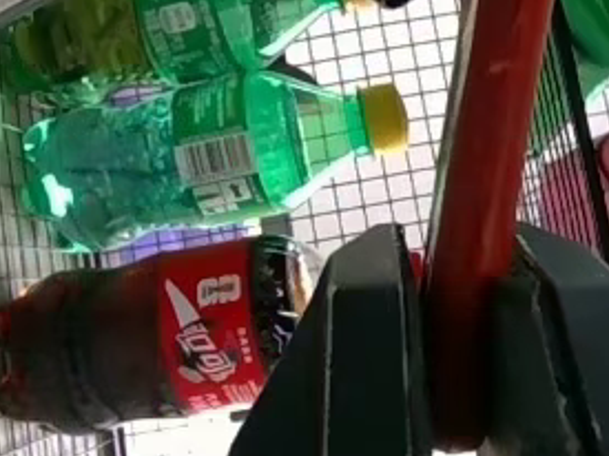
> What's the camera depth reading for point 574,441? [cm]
6.6 cm
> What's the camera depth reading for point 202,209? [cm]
35.7 cm
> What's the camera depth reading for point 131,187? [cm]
36.2 cm
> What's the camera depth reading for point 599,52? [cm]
23.9 cm
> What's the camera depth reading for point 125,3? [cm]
35.0 cm
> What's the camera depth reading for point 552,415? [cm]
6.7 cm
